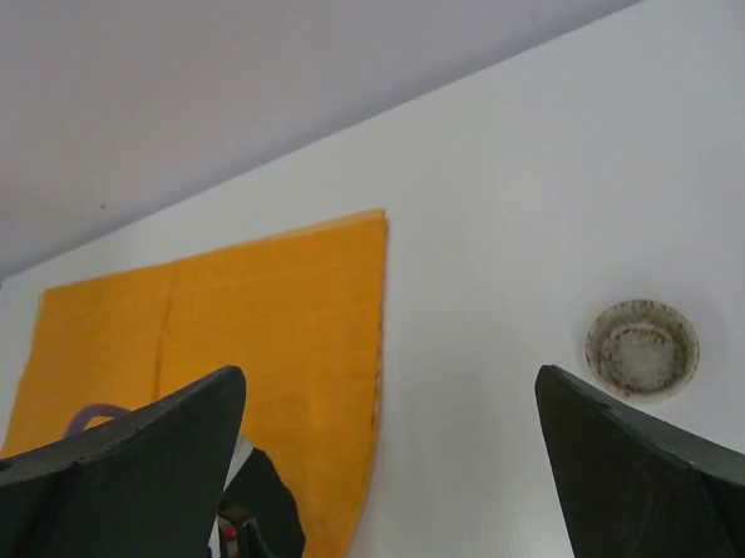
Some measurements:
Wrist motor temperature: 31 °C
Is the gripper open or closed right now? The gripper is open.
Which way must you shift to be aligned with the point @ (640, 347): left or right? right
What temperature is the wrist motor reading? The wrist motor is reading 31 °C.
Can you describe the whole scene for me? Two dark gripper fingers reach in from the bottom of the view over a plain, pale surface. An orange cloth lies on the left, with a purple curved item and some dark and white items partly hidden near the left finger. On the right there is a small, round, greyish object that looks like a shallow cup or bowl.
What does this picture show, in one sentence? It shows a pale tabletop with an orange cloth and a small round, cup-like object on it, seen between two dark gripper fingers.
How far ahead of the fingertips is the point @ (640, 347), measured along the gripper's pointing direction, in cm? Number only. 13.1
